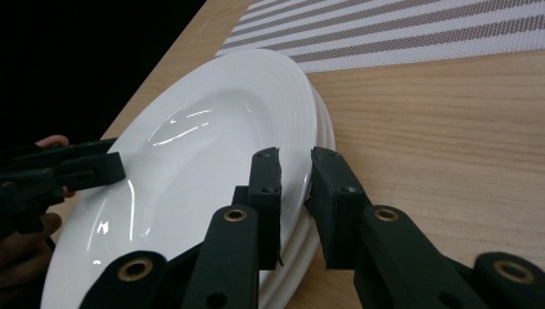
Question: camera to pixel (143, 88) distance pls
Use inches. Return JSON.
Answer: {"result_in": 18.7}

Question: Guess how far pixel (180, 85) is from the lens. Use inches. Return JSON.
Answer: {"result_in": 9.4}

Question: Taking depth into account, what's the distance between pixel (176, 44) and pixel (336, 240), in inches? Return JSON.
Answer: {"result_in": 20.2}

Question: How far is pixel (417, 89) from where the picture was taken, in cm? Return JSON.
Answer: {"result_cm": 17.0}

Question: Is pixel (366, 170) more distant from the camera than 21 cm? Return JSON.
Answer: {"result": false}

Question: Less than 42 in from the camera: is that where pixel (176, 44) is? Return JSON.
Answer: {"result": true}

